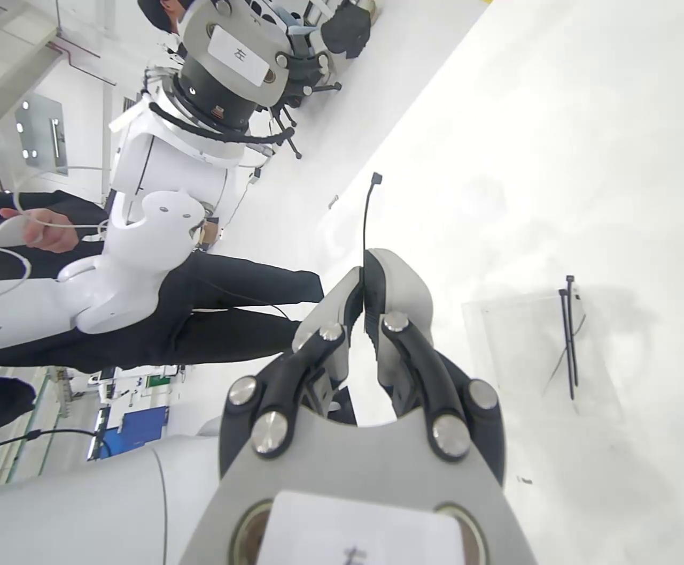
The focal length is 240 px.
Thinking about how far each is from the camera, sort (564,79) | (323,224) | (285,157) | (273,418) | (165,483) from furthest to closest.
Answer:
(285,157) > (323,224) > (165,483) > (564,79) > (273,418)

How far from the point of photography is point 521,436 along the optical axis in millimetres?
220

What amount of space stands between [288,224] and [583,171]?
2243 mm

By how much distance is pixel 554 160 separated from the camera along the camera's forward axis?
235 millimetres

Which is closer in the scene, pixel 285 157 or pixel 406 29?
pixel 406 29

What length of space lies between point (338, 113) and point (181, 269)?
5.690 feet

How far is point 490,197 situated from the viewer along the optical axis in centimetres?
27.2

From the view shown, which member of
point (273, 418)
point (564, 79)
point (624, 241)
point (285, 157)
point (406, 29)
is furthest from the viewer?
point (285, 157)

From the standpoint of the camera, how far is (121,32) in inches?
164.91

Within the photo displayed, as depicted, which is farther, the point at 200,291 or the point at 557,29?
the point at 200,291

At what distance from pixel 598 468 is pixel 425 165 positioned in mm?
356

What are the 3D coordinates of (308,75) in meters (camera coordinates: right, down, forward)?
(-0.049, -0.170, 0.214)

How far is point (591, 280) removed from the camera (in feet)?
0.66

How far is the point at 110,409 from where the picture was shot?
3.81 m

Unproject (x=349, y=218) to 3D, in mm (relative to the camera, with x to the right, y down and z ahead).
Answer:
(-24, -88, 454)

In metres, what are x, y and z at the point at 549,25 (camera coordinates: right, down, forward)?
(0.204, -0.260, 0.258)

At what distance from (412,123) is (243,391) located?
422 millimetres

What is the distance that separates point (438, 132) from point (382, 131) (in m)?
1.31

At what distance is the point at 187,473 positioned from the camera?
0.946ft

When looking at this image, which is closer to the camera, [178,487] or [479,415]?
[479,415]

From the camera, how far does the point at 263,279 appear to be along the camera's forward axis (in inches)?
33.80

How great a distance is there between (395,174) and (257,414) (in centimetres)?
38.3

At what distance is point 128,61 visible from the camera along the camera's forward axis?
4380 mm
